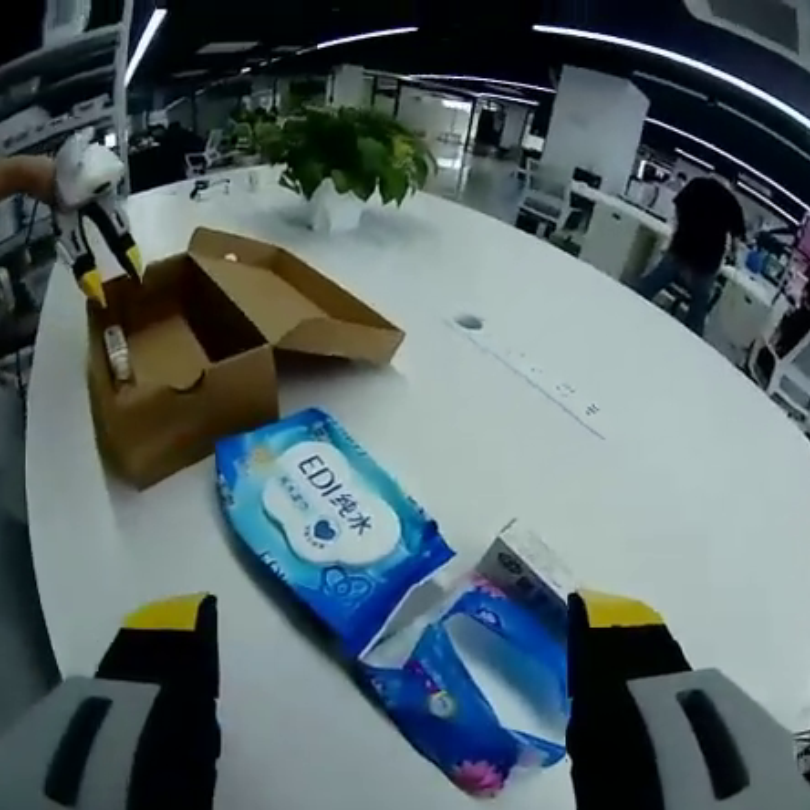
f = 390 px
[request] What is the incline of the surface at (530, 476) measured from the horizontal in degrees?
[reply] 0 deg.
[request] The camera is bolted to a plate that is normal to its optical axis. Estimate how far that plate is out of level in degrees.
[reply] 47 deg.
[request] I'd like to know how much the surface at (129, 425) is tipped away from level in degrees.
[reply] 87 deg.
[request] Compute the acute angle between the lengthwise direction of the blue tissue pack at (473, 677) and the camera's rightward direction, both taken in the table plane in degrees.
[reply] 48 deg.
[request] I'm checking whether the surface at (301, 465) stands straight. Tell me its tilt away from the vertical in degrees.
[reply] 89 deg.
